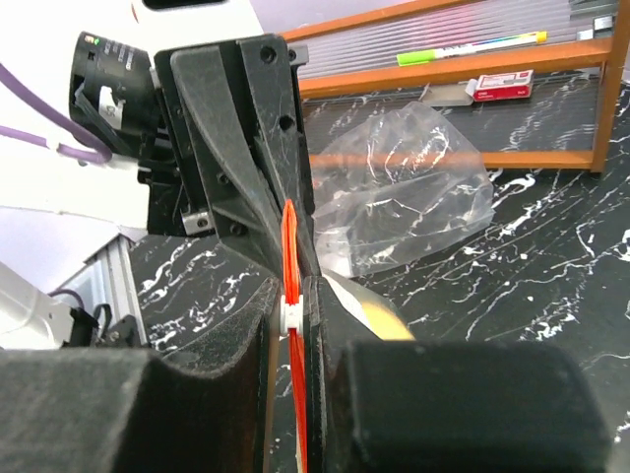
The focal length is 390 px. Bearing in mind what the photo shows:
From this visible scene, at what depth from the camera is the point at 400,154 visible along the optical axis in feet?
1.704

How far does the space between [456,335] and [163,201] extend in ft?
1.012

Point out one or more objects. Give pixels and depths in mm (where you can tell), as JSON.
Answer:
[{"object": "empty crumpled clear bag", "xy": [413, 188]}, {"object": "orange zip strip", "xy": [290, 237], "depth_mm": 154}]

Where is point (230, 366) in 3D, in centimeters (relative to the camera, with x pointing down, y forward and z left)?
(1.9, 5.9, 1.3)

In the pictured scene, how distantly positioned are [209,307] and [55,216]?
0.366 m

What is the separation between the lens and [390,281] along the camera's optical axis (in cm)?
46.3

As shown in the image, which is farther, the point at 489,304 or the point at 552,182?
the point at 552,182

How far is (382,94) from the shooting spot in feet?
2.147

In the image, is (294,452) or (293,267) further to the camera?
(294,452)

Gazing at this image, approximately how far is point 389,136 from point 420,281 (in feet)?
0.722

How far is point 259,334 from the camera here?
88 millimetres

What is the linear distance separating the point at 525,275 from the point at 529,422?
42.1cm

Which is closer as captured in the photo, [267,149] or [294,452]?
[267,149]

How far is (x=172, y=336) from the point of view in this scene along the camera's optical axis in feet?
1.865

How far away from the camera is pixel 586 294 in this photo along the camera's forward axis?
366mm

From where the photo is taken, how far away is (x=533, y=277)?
0.395m

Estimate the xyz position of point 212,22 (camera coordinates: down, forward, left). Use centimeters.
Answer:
(-10.6, 18.7, 5.1)

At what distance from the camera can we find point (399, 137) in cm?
53.6
